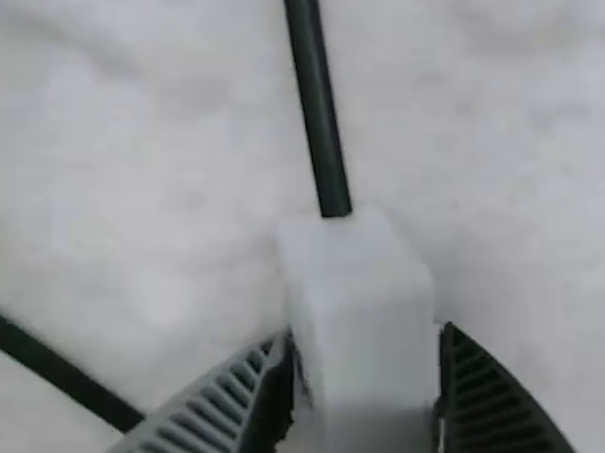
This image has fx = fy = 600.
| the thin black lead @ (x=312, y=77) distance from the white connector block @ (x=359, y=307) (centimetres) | 3.8 |
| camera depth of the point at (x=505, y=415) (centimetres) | 9.7 |
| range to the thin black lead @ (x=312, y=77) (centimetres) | 9.7 |
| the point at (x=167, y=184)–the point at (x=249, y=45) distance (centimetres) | 2.9 |
